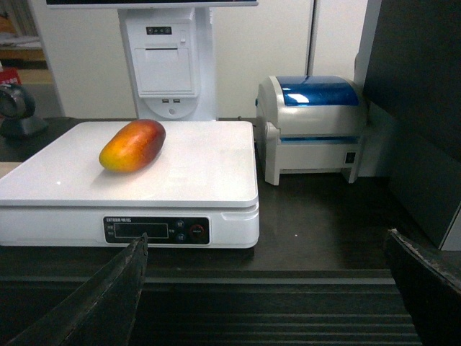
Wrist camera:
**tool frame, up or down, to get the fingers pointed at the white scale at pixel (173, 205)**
Down

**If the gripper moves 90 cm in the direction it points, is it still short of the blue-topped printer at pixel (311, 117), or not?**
No

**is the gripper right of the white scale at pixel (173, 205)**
Yes

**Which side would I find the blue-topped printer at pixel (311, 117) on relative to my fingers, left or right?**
Right

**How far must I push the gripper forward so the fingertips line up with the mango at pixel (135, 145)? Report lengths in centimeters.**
27.6 cm

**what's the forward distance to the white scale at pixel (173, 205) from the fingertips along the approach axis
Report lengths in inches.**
8.2 in

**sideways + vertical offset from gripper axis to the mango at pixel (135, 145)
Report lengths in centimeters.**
Left 14.7 cm, down 8.5 cm

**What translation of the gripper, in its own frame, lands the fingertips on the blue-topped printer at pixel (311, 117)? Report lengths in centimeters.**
Right 10.9 cm, down 8.1 cm, forward 38.9 cm

